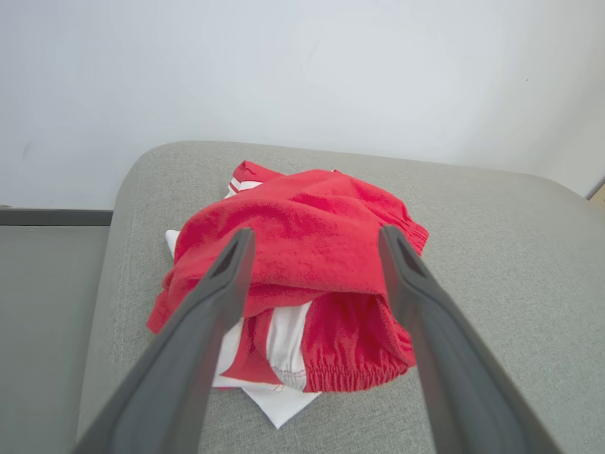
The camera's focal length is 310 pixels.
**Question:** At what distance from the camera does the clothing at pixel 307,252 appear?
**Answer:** about 16.1 cm

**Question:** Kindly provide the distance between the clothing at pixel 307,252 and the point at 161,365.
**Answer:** about 10.6 cm

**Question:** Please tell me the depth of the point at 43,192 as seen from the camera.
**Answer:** about 66.5 cm

